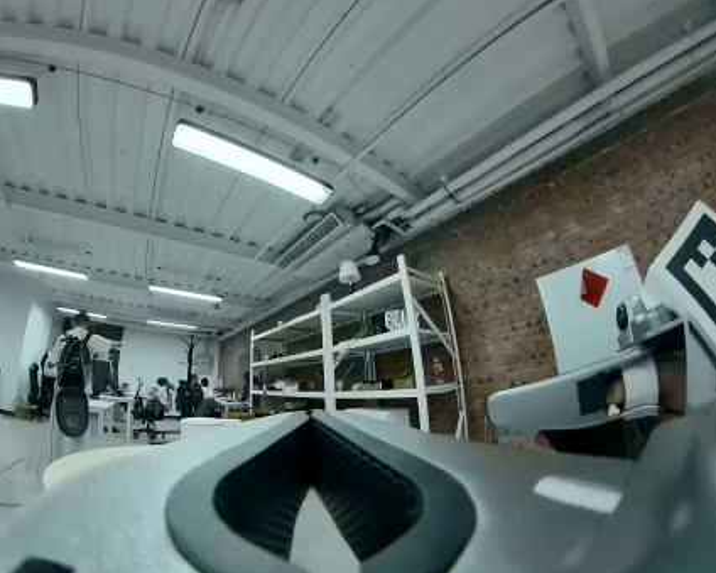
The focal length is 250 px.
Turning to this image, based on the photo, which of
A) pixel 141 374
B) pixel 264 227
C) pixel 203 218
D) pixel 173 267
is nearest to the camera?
pixel 203 218

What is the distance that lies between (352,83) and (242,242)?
7.488ft

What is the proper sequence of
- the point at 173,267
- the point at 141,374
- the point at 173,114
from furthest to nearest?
the point at 141,374
the point at 173,267
the point at 173,114

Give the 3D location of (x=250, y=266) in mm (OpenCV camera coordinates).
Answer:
(-1621, -320, 3646)

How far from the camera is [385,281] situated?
2056 mm

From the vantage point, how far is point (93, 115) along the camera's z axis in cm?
105.5

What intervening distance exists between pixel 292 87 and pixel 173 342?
522.9cm

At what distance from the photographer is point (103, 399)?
8.590 feet

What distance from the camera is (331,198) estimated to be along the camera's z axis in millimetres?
2498

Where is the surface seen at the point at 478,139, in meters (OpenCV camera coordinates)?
(1.104, -1.274, 2.062)

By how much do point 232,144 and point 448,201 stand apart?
1.759 metres

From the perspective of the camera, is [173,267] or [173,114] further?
[173,267]

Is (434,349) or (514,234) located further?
(434,349)

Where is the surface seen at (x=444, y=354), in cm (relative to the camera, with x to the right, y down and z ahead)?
(77.2, 58.2, 221.3)

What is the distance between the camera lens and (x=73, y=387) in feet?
4.166

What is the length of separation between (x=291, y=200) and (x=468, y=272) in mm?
1830

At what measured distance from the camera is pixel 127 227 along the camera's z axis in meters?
2.029

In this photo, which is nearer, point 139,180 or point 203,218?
point 139,180

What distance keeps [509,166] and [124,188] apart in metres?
3.490

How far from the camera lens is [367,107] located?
1.676m

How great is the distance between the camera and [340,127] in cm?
179.5

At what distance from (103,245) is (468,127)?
4.522m

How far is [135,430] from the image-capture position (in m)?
3.305
